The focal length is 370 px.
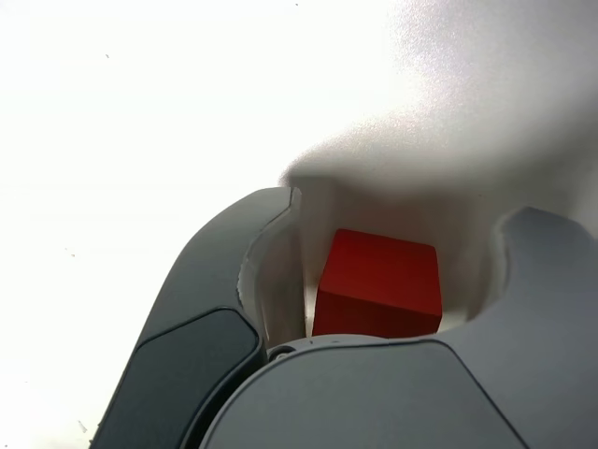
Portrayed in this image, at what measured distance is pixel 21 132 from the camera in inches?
6.70

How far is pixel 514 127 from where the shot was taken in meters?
0.117

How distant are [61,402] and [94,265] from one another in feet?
0.633

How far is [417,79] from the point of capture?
0.117m

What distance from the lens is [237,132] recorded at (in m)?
0.142

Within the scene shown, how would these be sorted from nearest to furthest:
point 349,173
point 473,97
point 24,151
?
point 473,97 < point 349,173 < point 24,151

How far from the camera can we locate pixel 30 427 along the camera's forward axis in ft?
1.190

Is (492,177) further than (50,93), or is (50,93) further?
(50,93)

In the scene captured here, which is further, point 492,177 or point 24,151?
point 24,151

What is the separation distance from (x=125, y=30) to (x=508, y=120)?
0.451ft

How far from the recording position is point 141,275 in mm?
201

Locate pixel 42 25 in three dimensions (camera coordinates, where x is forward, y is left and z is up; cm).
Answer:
(14.0, 9.8, 7.7)

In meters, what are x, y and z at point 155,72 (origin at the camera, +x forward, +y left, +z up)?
(0.138, 0.054, 0.058)

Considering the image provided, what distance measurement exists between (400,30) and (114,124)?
11.9cm

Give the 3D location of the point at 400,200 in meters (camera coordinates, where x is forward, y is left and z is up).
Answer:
(0.140, -0.040, 0.009)

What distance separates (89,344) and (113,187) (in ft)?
0.465

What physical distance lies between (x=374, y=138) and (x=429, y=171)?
0.91 inches

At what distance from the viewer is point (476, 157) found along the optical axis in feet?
0.409

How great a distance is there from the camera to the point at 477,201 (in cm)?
13.2

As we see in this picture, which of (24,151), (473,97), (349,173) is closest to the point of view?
(473,97)

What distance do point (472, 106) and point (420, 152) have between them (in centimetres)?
2.2

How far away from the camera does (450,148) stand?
0.125 meters

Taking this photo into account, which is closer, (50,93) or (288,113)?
(288,113)
